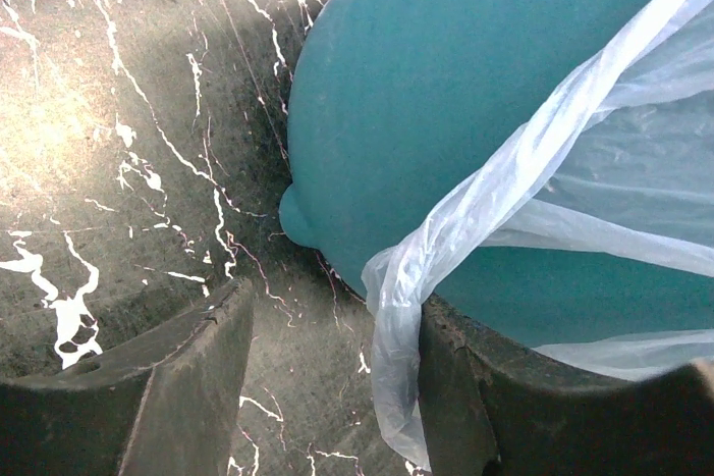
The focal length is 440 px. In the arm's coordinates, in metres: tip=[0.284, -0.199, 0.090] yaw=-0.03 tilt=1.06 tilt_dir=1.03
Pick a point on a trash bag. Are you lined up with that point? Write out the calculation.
Trash bag: at (628, 177)
Where the gripper would land if lowered vertically: (218, 270)
Gap right in the picture ~ 0.024 m
Gap up in the picture ~ 0.032 m
Picture right, in the arm's axes = (cos(yaw), sin(yaw)) = (cos(-0.03), sin(-0.03)) = (1.000, -0.030)
Picture up, in the arm's axes = (-sin(yaw), cos(yaw)) = (0.030, 1.000)
Move = gap right * picture right + gap up * picture up = 0.024 * (1.000, -0.030) + 0.032 * (0.030, 1.000) = (0.025, 0.031) m
Target = tip + move = (0.284, -0.199) + (0.025, 0.031) = (0.309, -0.168) m
Distance to move = sqrt(0.025**2 + 0.031**2) = 0.040 m
Lined up (within 0.02 m)? 0.040 >= 0.02, so no
